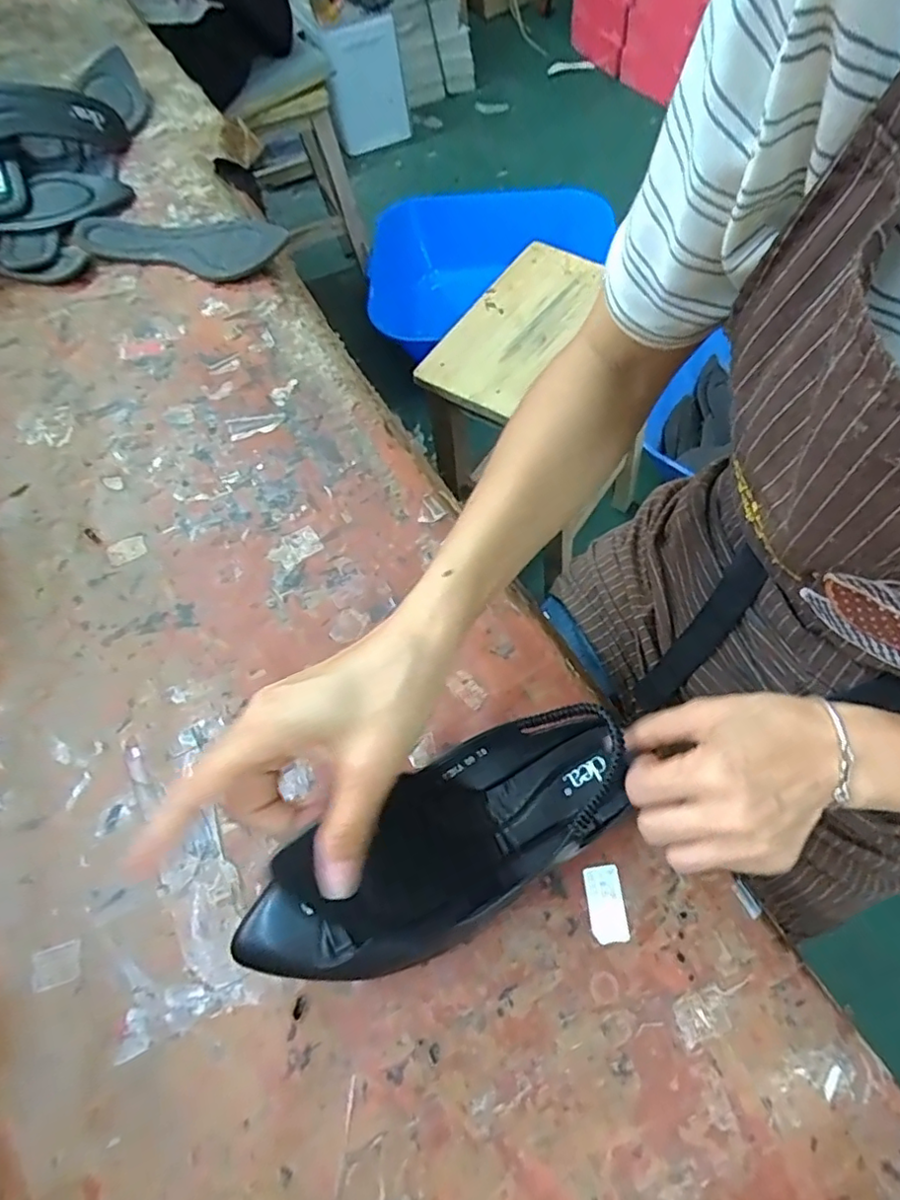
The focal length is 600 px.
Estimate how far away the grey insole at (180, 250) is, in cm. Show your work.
Edges: (72, 239), (287, 242)
Actual size ≈ 21.8 cm
Size in the image = √((287 − 72)² + (242 − 239)²) = 215 px
Distance = focal length × actual size ÷ size in the image = 600 × 21.8 ÷ 215 = 60.8 cm
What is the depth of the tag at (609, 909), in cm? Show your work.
Edges: (598, 866), (613, 944)
Actual size ≈ 4.7 cm
Size in the image = √((613 − 598)² + (944 − 866)²) = 79 px
Distance = focal length × actual size ÷ size in the image = 600 × 4.7 ÷ 79 = 35.7 cm
